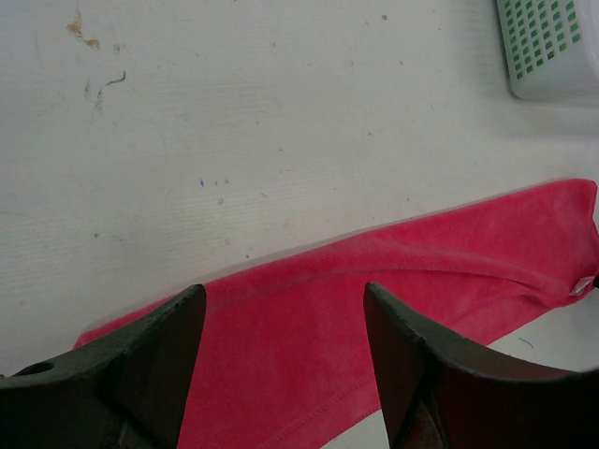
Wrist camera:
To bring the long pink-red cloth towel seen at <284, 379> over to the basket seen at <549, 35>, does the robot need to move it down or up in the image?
up
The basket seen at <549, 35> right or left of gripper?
right
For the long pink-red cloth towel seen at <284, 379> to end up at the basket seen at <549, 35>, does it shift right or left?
right
